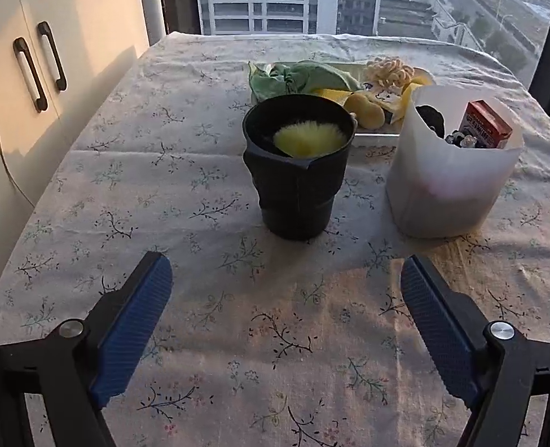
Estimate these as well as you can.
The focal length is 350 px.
i need the depth for the spot at (232, 310)
In meters, please. Leave out the unit.
Answer: 0.291
For the spot at (382, 104) and the spot at (104, 391), whose distance to the camera is larger?
Answer: spot at (382, 104)
How far is the spot at (344, 241) to the spot at (104, 391) in meters? Leave out the unit.
Answer: 0.287
So how far away from us is the spot at (344, 241) in this picture in meters? Leave out the unit.
Answer: 0.335
